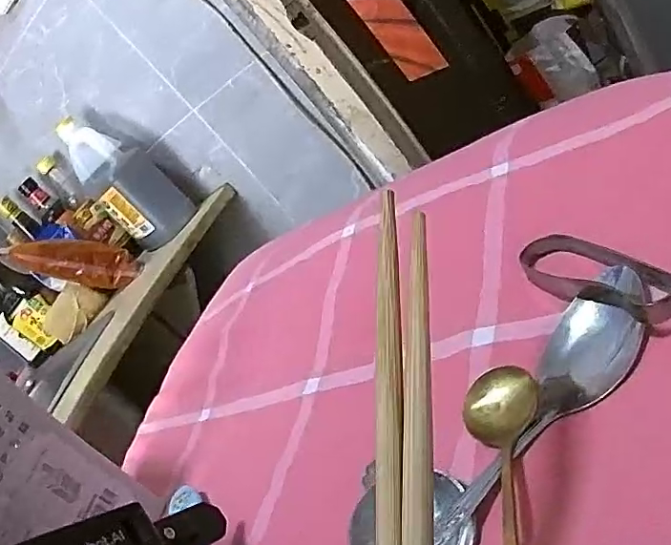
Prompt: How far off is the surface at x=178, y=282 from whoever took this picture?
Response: roughly 0.826 metres

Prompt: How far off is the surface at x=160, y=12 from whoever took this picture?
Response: roughly 0.701 metres

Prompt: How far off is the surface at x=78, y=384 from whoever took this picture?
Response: roughly 0.624 metres

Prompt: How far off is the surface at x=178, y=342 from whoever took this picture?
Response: roughly 0.920 metres

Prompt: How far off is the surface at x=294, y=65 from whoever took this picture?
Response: roughly 0.722 metres

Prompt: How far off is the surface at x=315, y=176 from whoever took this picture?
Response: roughly 0.812 metres

